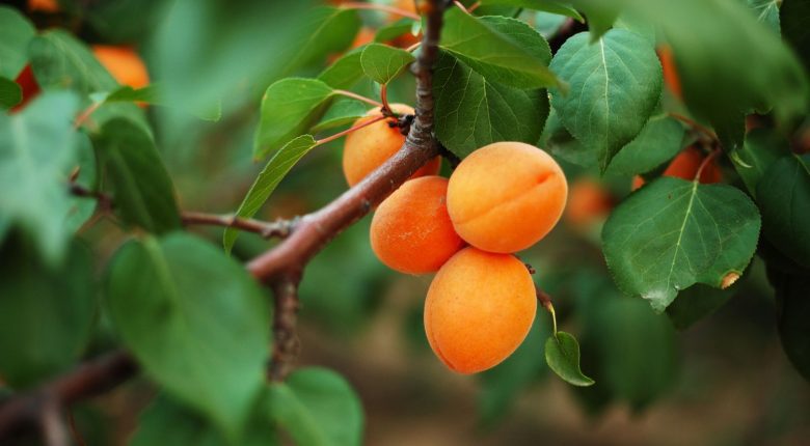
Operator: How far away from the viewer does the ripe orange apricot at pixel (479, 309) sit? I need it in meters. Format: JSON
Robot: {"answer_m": 0.423}
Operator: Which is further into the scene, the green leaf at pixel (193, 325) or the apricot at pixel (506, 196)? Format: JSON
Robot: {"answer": "apricot"}
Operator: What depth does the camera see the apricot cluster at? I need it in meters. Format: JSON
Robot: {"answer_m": 0.436}
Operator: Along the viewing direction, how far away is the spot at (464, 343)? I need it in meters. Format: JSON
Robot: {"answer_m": 0.427}
